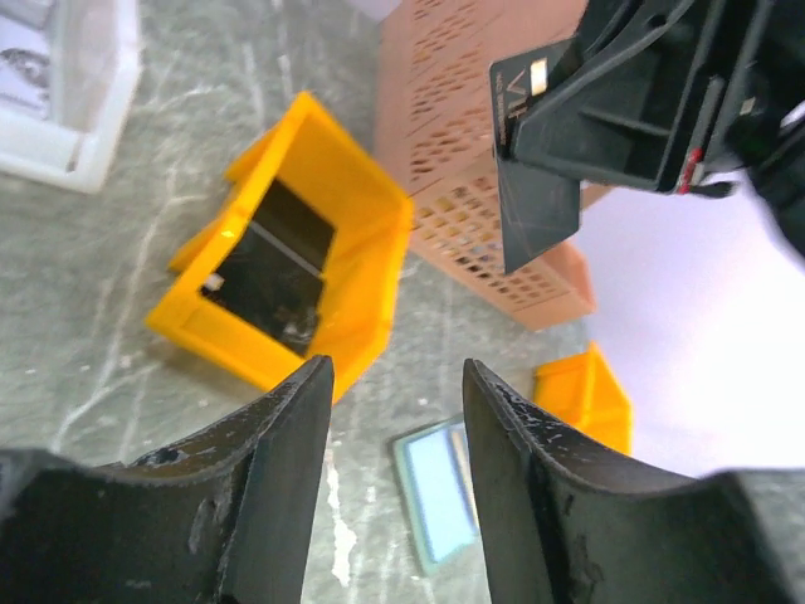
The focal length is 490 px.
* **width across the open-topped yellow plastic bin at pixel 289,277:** 12.3 centimeters
